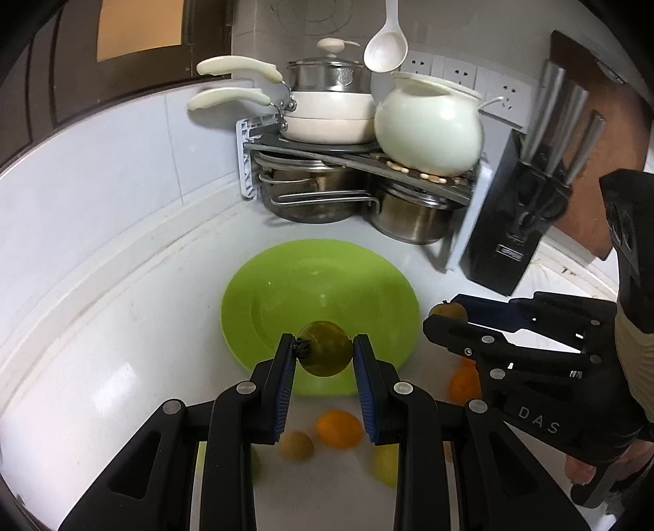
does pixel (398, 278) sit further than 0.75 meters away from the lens No
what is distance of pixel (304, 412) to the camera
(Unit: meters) Roughly 0.200 meters
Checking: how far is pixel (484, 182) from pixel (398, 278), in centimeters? Roughly 16.2 centimeters
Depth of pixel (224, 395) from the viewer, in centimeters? Roughly 6.8 centimeters
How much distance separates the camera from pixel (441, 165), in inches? Roughly 10.4 inches
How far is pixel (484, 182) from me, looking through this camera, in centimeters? Roughly 23.2 centimeters
